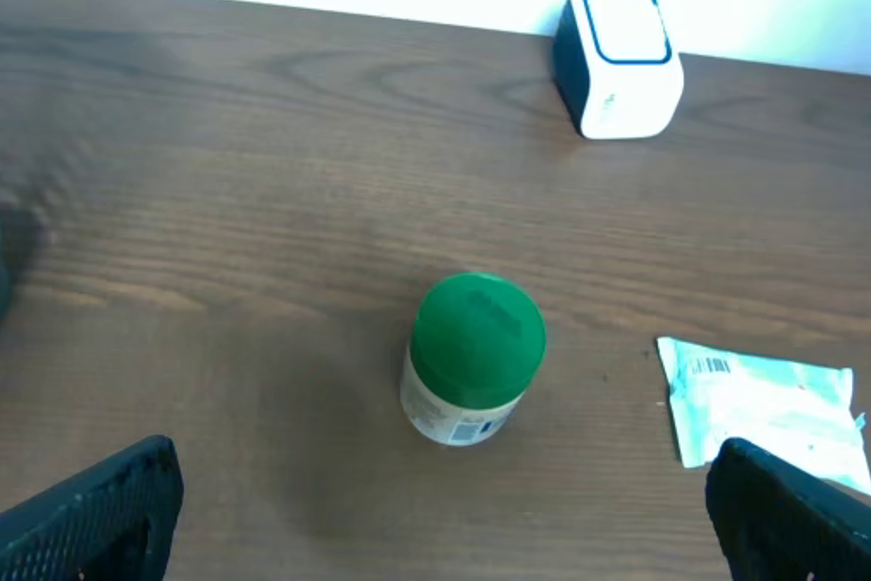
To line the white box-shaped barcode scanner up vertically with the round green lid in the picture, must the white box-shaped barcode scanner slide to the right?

no

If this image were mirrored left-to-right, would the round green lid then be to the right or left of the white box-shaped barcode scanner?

right

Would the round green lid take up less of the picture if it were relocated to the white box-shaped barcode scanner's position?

yes

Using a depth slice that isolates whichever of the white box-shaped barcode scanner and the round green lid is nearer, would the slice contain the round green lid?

yes

